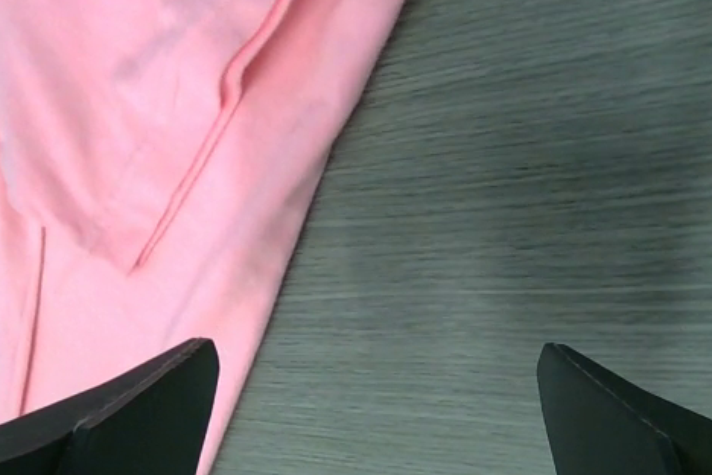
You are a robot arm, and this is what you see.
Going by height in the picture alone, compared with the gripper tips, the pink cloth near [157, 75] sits higher.
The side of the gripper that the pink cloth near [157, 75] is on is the left.
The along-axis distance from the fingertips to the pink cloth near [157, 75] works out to 0.12 meters.
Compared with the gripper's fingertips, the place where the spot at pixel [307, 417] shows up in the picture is lower.
